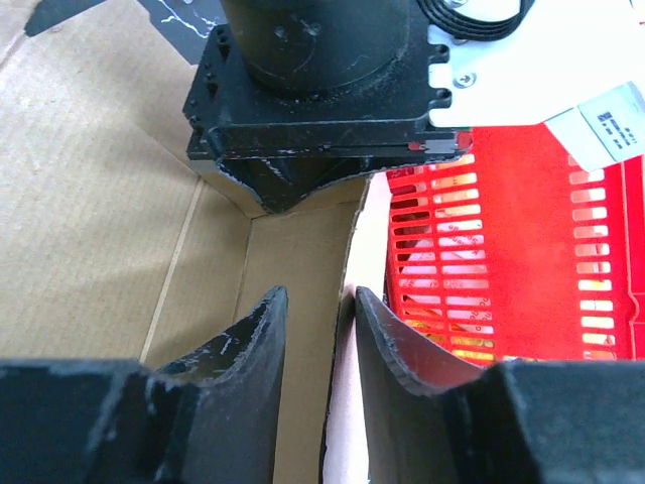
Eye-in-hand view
Distance of the basket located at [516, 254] from the gripper fingertips? Report lengths in centimeters.
Answer: 28.0 centimetres.
Left/right offset of the cardboard located at [133, 257] with respect to the end effector? Report lengths in centimeters.
Answer: Left 8.4 centimetres.
how far away is the cardboard located at [133, 257] from the camera in this shot
Report lengths in centimeters.
Answer: 17.4 centimetres.
